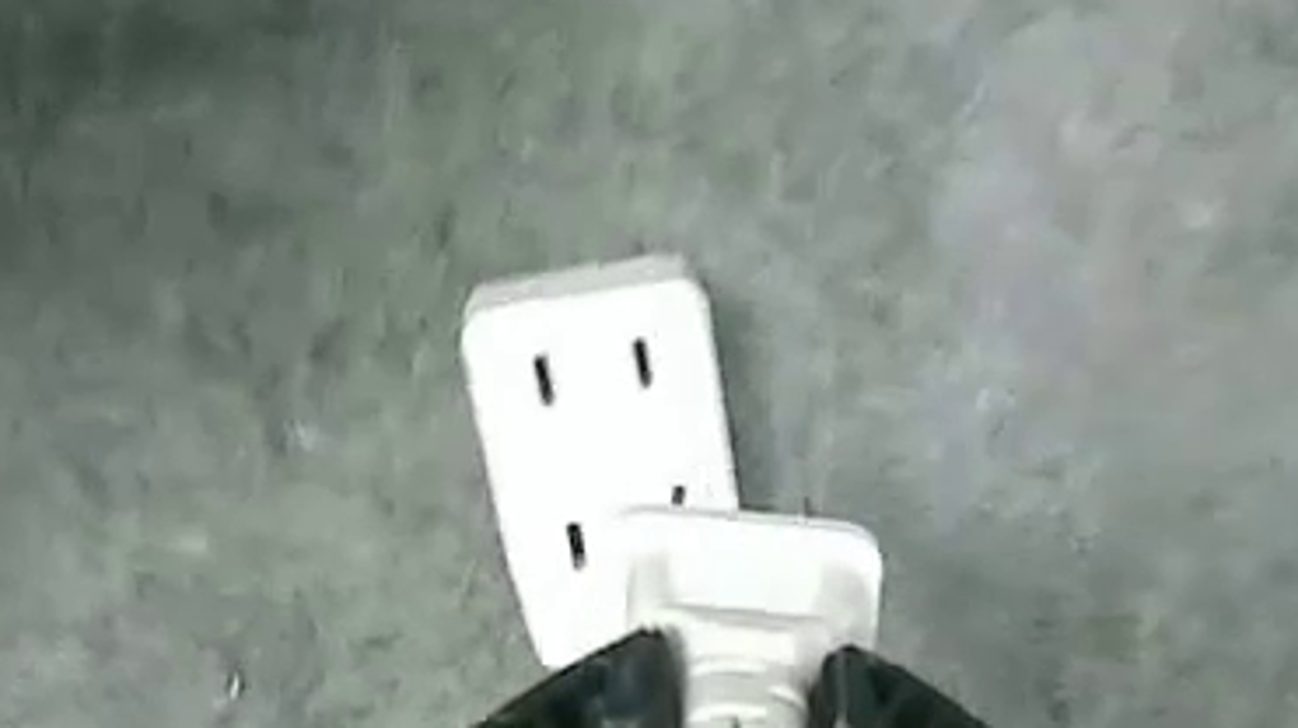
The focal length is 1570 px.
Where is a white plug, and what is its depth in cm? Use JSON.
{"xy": [757, 596], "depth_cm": 13.8}
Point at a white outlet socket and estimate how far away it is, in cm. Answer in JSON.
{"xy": [593, 362], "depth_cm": 19.1}
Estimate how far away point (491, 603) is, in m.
0.218
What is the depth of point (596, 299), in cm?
19.2
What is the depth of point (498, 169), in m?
0.203
